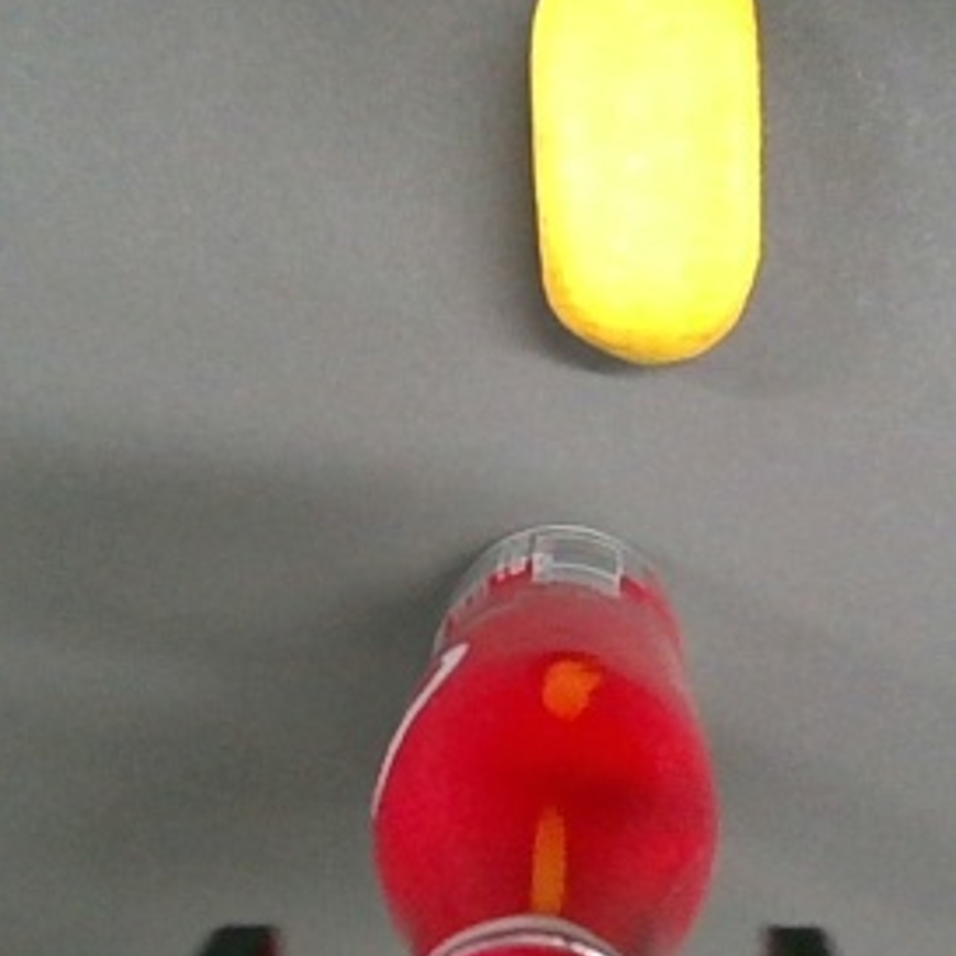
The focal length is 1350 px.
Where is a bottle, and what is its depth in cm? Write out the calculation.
Location: (544, 789)
Opposite edges: (386, 899), (705, 886)
Size in the image = √((705 − 386)² + (899 − 886)²) = 319 px
True size ≈ 4.1 cm
Depth = focal length × true size / size in the image = 1350 × 4.1 / 319 = 17.4 cm
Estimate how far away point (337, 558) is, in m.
0.290
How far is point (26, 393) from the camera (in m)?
0.282
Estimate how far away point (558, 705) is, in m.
0.179
